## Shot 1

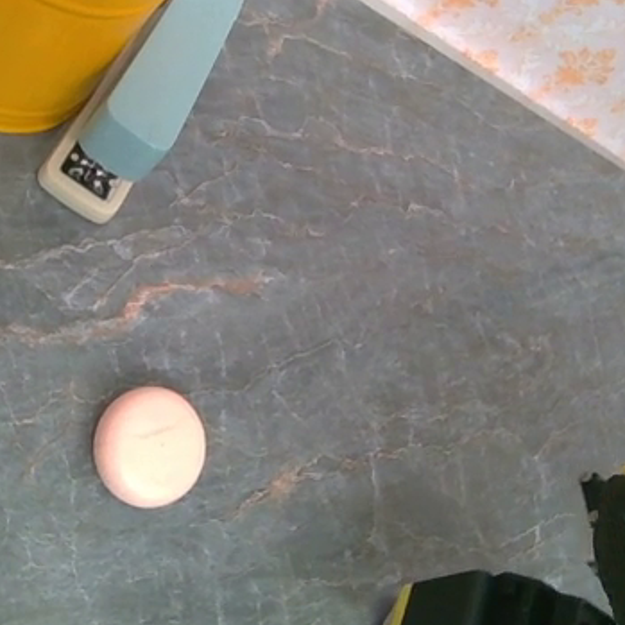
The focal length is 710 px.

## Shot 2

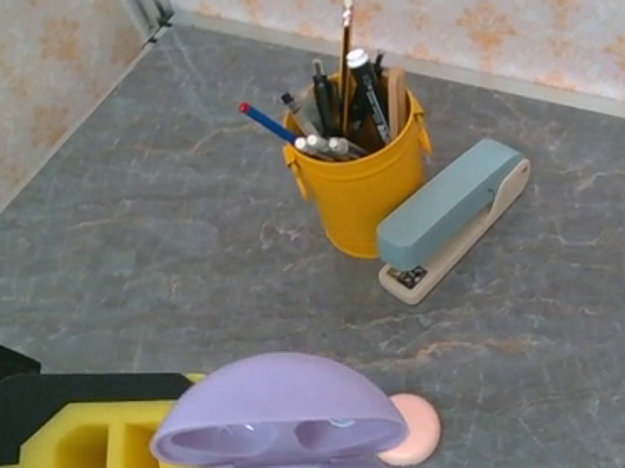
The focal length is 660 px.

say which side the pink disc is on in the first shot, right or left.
Left.
